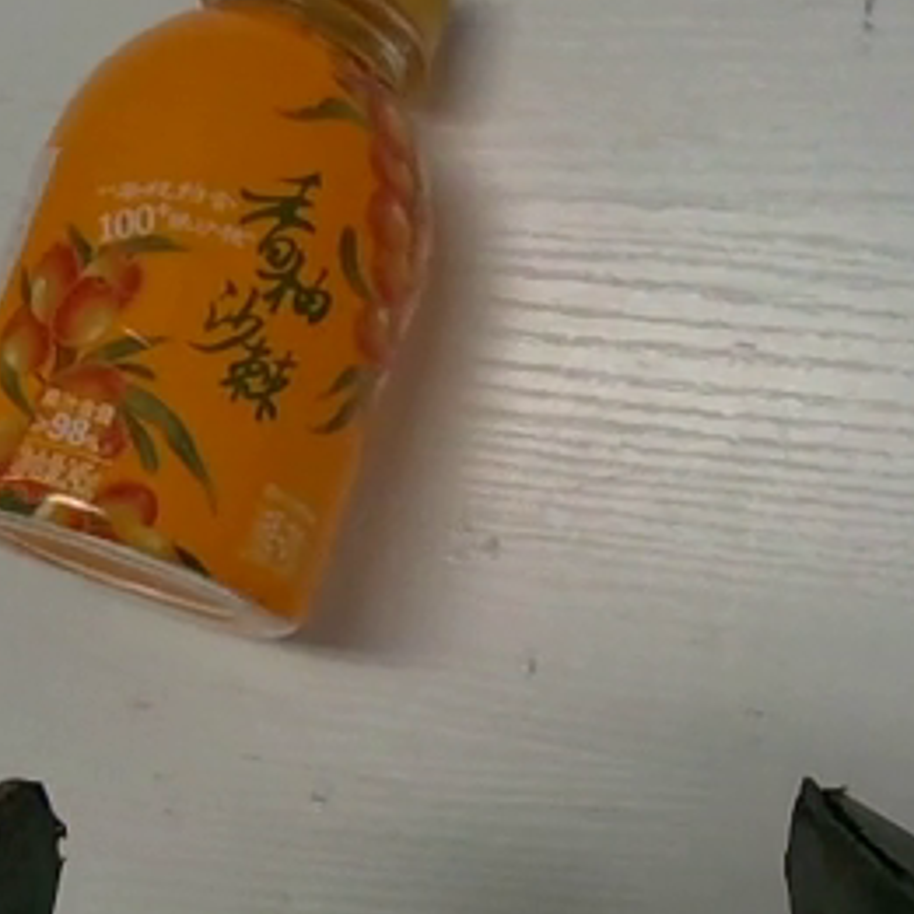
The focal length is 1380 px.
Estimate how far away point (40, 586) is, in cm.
27.3
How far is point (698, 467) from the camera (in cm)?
24.5
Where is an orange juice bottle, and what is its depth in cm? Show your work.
Position in the image: (190, 330)
Edges: (46, 158), (418, 293)
Apparent size = √((418 - 46)² + (293 - 158)²) = 396 px
Physical size ≈ 5.9 cm
Depth = focal length · physical size / apparent size = 1380 · 5.9 / 396 = 20.6 cm
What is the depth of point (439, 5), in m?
0.229
